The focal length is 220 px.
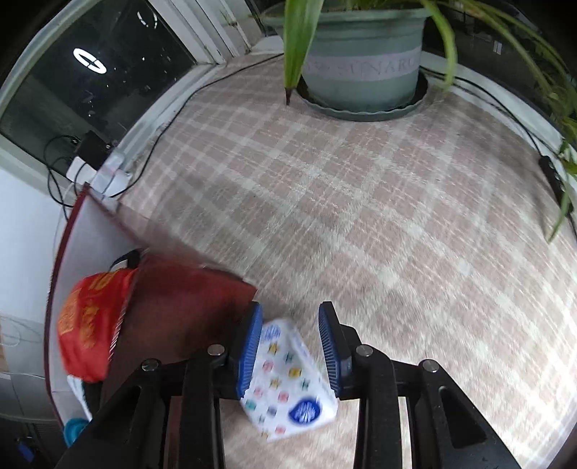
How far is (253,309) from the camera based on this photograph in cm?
10.6

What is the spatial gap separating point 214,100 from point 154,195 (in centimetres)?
17.7

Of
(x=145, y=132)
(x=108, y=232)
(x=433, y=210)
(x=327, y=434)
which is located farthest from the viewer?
(x=145, y=132)

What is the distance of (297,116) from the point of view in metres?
0.209

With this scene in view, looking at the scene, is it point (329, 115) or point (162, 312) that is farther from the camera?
point (329, 115)

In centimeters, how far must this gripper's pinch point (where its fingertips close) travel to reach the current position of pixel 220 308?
4.3

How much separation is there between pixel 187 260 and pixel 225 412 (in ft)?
0.444

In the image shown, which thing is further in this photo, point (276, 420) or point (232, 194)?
point (232, 194)

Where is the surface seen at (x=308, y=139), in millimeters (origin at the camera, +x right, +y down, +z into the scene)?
(19, -106, 195)

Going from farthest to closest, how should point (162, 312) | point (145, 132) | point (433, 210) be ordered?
1. point (145, 132)
2. point (433, 210)
3. point (162, 312)

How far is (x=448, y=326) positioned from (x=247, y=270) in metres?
0.155

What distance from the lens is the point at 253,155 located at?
21.0 cm

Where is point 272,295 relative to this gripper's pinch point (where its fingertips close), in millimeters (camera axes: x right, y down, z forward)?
(-13, -3, 32)

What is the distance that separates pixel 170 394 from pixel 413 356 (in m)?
0.139

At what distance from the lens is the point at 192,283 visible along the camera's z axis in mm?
101

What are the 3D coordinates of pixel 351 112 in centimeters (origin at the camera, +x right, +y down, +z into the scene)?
(5.8, -12.8, 17.4)

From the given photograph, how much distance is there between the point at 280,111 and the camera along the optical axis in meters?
0.220

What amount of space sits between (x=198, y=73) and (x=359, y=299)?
493mm

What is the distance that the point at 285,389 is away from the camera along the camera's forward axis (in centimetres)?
11.1

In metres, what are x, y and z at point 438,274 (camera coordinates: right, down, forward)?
(0.103, 0.017, 0.128)

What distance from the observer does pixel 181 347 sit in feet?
0.353

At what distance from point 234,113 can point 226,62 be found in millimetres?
229

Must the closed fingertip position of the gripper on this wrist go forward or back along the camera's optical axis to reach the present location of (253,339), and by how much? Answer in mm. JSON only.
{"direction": "back", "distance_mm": 38}

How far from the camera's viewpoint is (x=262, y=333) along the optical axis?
126mm

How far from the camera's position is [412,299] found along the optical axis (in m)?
0.130

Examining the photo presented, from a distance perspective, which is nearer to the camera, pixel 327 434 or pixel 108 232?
pixel 327 434

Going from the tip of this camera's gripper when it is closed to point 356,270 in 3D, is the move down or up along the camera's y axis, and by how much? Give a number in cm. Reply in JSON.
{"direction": "up", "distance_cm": 2.2}
